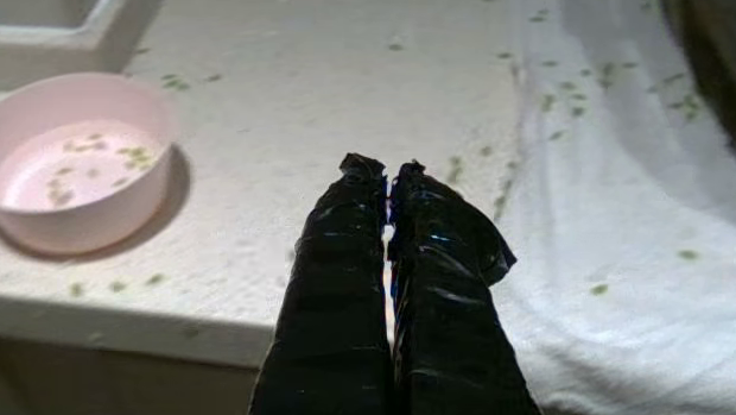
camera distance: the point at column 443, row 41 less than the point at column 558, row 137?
No
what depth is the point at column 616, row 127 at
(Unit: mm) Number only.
500
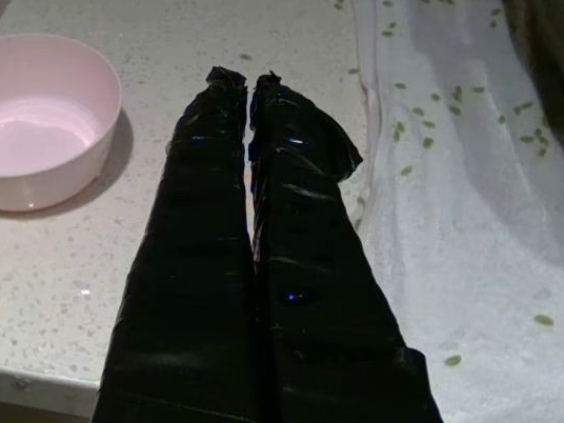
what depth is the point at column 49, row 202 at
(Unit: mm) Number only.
369
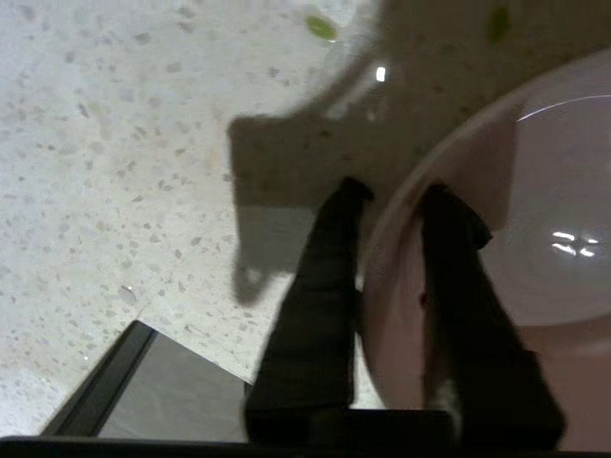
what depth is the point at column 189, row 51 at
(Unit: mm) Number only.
104
